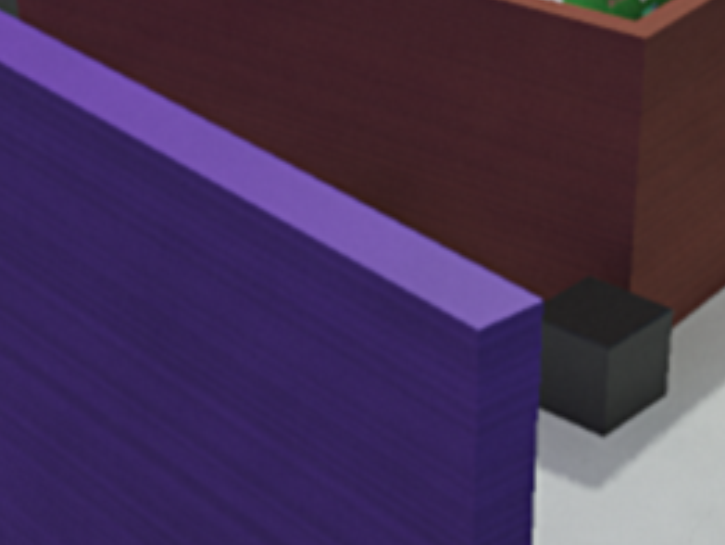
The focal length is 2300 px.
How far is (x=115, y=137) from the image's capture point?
0.61 m

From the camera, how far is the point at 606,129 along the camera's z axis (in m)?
1.06

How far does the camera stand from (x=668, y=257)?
1114mm

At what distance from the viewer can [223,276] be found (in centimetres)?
59.1

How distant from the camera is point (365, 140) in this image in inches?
45.64

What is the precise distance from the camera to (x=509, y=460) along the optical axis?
540mm

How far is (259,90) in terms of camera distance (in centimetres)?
119.1

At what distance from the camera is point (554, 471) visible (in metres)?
1.03
